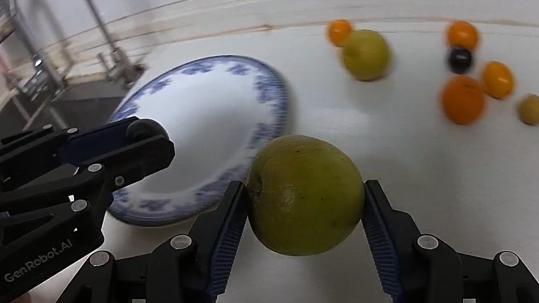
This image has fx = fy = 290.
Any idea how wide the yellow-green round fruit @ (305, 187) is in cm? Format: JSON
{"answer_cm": 4.2}
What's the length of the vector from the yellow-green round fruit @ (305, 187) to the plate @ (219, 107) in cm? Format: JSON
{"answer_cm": 20.8}
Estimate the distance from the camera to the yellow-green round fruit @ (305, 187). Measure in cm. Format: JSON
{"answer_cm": 9.5}
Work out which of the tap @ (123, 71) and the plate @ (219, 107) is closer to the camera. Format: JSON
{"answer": "plate"}
